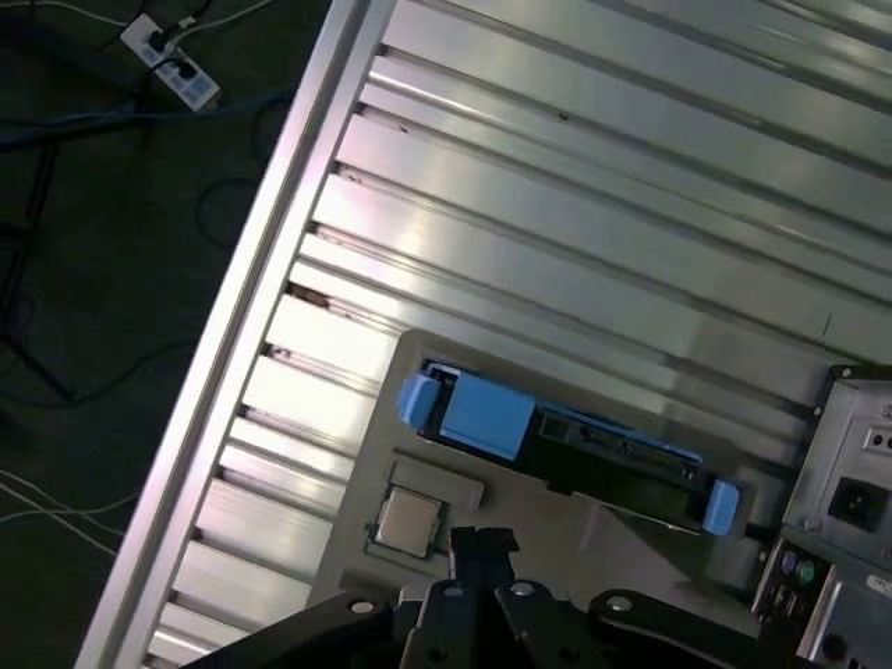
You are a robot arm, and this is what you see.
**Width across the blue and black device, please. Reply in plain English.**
2.8 cm or so.

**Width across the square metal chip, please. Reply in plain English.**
Best guess: 3.4 cm.

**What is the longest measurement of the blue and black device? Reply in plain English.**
It's about 11.2 cm long.

